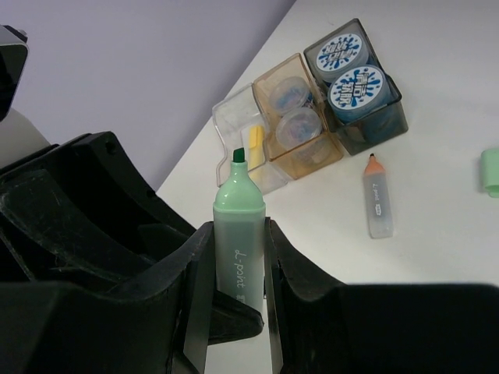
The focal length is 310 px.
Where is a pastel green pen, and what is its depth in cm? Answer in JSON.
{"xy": [240, 234], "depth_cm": 13.5}
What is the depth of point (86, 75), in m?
0.478
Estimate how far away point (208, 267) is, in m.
0.114
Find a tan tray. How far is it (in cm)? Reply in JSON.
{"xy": [312, 159], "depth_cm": 39.0}
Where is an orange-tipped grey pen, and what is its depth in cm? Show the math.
Position in the image: (377, 202)
Edges: (364, 197), (387, 194)
Size in pixels = √((387 − 364)² + (197 − 194)²) = 23 px
Real size ≈ 2.5 cm
Distance = focal length × real size / size in pixels = 310 × 2.5 / 23 = 33.7 cm
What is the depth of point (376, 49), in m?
0.440
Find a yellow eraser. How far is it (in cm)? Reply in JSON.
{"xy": [254, 144], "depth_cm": 47.8}
